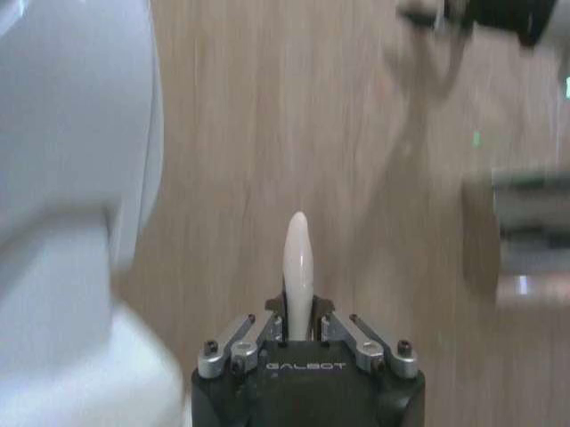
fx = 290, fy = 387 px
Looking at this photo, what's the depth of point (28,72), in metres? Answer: 0.152 metres
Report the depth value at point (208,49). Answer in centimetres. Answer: 53.4 centimetres
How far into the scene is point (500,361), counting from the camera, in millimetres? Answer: 457 millimetres
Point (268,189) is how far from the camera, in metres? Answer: 0.517 metres
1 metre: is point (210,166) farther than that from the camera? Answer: nope
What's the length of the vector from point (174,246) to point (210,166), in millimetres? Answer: 130 millimetres
